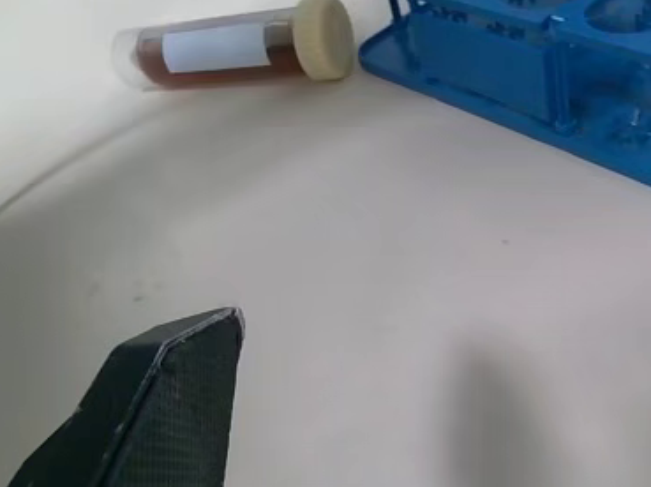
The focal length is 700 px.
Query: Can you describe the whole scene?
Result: A pale work surface takes up most of the view, with soft shadows and a few small marks on it. Near the top, a clear tube with a cream cap, a blank white label and brown liquid lies beside a blue plastic rack that is partly out of frame. A dark, textured gripper finger reaches in from the bottom left.
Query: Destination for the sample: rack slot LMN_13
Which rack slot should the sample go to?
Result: Slot LMN_13
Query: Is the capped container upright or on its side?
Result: On its side
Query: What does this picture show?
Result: A capped clear tube of brown liquid lies on a white surface near a blue rack, with a dark gripper finger at the lower left.
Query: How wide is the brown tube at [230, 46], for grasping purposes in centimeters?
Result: 2.9 centimetres
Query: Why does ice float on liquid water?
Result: Ice floats because it is less dense than liquid water.
